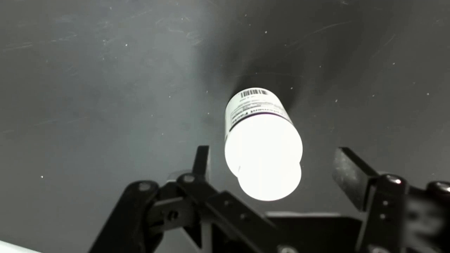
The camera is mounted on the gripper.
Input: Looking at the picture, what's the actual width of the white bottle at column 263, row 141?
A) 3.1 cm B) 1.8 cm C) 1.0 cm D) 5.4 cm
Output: D)
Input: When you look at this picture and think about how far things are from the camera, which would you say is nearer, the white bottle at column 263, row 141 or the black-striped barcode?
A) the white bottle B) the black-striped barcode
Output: A)
